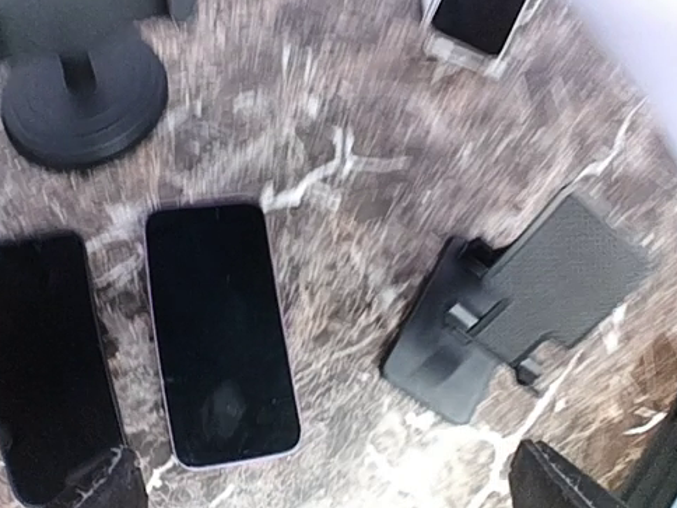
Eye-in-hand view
What's the depth to the spot at <87, 386>? I need it in centimetres. No need to be exact. The camera is 22 centimetres from the spot at <87, 386>.
Give the depth of the spot at <425, 97> relative to the camera. I need it in centimetres. No need to be exact. About 35 centimetres from the camera.
How far back is the spot at <628, 441> relative to the spot at <60, 455>, as seen by the camera? I need it in centimetres. No need to be exact. 12 centimetres.
Depth reading at the spot at <634, 93>? I need it in centimetres. No need to be exact. Around 47 centimetres.
Roughly how much farther back than the spot at <210, 346> is the spot at <593, 170>? I need it in centimetres. No need to be exact. The gap is 15 centimetres.
what's the real distance the spot at <593, 170> to the spot at <628, 441>
I need it in centimetres. No need to be exact. Close to 24 centimetres.
